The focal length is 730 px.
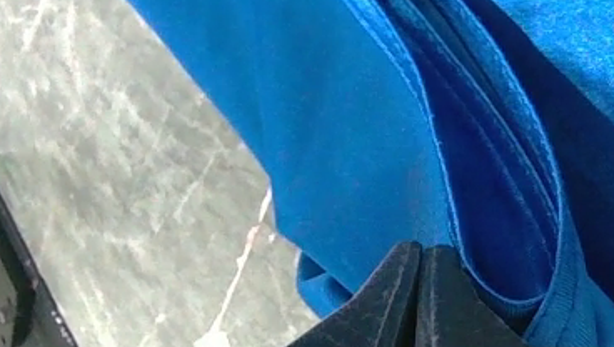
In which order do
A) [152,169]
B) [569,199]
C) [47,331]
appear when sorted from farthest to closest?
[47,331] > [152,169] > [569,199]

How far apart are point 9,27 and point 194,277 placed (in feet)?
0.65

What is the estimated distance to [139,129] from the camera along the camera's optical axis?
31.4 cm

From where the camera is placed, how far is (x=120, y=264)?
13.91 inches

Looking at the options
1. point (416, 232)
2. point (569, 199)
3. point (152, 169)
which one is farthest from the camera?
point (152, 169)

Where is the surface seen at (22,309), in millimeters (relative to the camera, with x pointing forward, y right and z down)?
(462, -162, 79)

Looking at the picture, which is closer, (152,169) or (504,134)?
(504,134)

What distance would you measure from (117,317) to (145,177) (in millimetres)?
87

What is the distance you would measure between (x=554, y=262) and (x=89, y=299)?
0.987 ft

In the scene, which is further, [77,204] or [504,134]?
[77,204]

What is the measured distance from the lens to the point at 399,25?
17.1cm

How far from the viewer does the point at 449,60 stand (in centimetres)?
16.2

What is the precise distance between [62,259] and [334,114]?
268mm

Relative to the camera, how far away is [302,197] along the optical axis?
0.656 feet

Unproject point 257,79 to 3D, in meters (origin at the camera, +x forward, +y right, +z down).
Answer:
(0.212, -0.013, -0.027)

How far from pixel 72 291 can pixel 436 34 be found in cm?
30.3

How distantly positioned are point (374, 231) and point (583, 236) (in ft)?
0.19

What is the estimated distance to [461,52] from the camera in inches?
6.35

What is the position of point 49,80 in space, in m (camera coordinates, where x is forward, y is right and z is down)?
(0.386, -0.123, -0.046)

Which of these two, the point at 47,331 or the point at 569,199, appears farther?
the point at 47,331

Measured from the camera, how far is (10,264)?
0.47 m

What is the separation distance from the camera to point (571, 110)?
0.466 ft

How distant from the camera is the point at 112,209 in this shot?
1.152 feet
